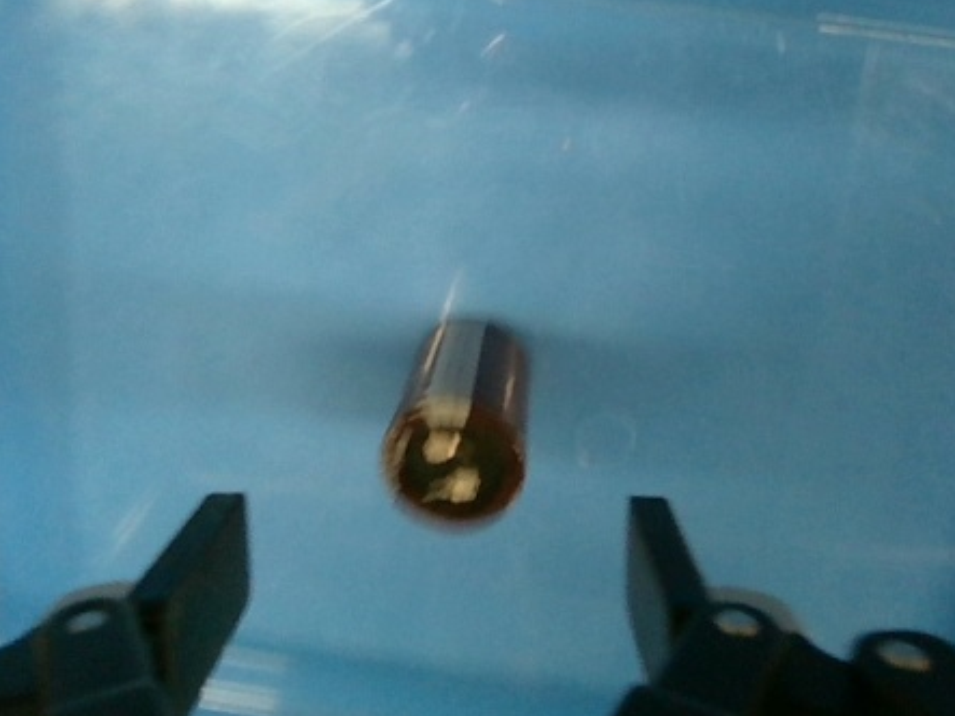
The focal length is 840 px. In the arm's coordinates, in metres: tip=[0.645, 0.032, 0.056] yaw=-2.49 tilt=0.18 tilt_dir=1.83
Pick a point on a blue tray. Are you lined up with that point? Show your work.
Blue tray: at (182, 108)
Going straight down, the gripper lands at: (438, 541)
Offset right in the picture ≈ -0.066 m
Offset up in the picture ≈ 0.084 m
Picture right, in the arm's axes = (cos(yaw), sin(yaw)) = (cos(-2.49), sin(-2.49)) = (-0.795, -0.606)
Picture up, in the arm's axes = (-sin(yaw), cos(yaw)) = (0.606, -0.795)
Move = offset right × picture right + offset up × picture up = -0.066 × (-0.795, -0.606) + 0.084 × (0.606, -0.795) = (0.103, -0.027) m
New position = tip + move = (0.645, 0.032) + (0.103, -0.027) = (0.748, 0.005) m
Length of the move = √(0.103² + (-0.027)²) = 0.106 m
Lined up (within 0.02 m)? 0.106 ≥ 0.02, so no
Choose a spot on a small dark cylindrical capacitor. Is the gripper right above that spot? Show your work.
Small dark cylindrical capacitor: at (453, 438)
Going straight down, the gripper lands at: (438, 541)
Offset right in the picture ≈ 0.003 m
Offset up in the picture ≈ 0.023 m
Picture right, in the arm's axes = (cos(yaw), sin(yaw)) = (cos(-2.49), sin(-2.49)) = (-0.795, -0.606)
Picture up, in the arm's axes = (-sin(yaw), cos(yaw)) = (0.606, -0.795)
Move = offset right × picture right + offset up × picture up = 0.003 × (-0.795, -0.606) + 0.023 × (0.606, -0.795) = (0.012, -0.020) m
New position = tip + move = (0.645, 0.032) + (0.012, -0.020) = (0.657, 0.012) m
Length of the move = √(0.012² + (-0.020)²) = 0.023 m
Lined up (within 0.02 m)? 0.023 ≥ 0.02, so no
